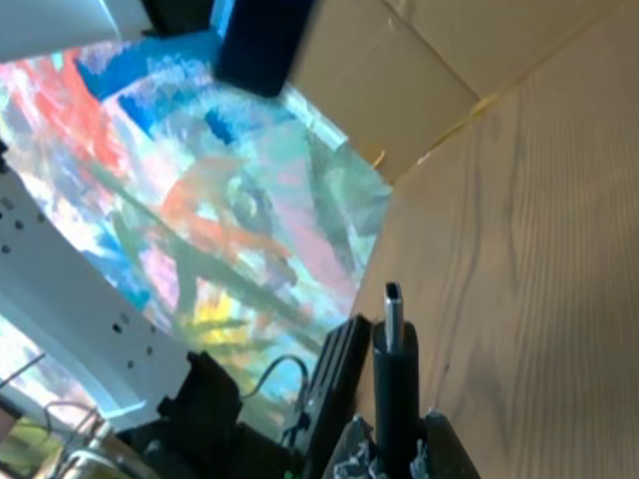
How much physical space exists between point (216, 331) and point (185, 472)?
93.5 cm

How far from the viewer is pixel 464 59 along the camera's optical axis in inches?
30.36

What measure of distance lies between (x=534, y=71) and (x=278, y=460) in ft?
1.920

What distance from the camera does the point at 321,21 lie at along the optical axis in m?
0.807

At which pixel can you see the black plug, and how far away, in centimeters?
[395, 355], 8.5 centimeters

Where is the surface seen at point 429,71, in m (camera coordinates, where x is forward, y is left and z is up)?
(0.801, -0.160, 0.242)

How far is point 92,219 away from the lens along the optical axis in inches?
49.07

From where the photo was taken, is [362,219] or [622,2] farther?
[362,219]

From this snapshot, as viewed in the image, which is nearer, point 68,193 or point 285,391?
point 68,193

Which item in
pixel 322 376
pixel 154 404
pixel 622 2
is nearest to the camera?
pixel 154 404

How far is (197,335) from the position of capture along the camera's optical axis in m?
1.390

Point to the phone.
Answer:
(267, 12)

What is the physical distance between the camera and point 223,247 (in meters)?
1.172

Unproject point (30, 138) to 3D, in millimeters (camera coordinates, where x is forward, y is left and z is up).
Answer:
(1152, 555, 194)

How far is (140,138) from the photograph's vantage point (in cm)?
106.2

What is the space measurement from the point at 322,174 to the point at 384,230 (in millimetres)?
222

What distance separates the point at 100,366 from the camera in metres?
0.395

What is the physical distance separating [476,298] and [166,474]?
0.288m

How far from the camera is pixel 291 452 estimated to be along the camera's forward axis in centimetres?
49.0
